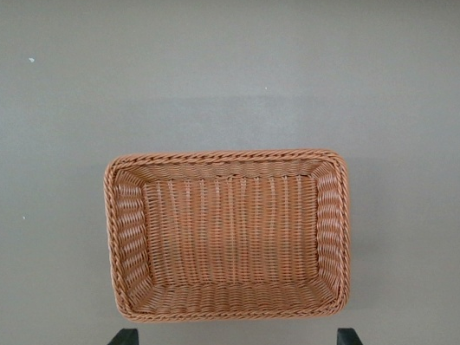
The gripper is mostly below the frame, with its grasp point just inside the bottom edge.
Question: does the gripper need to shift right to line up with the basket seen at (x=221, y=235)
Answer yes or no.
Answer: No

Question: How deep is the basket relative to the fingertips, in the gripper's pointing direction? Tell me briefly.
Answer: 37.0 cm.

